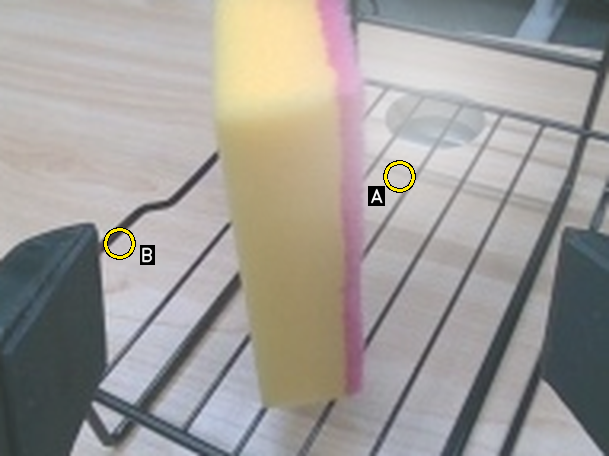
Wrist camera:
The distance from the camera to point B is 312 millimetres.
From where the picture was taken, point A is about 330 millimetres away.
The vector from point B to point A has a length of 134 millimetres.
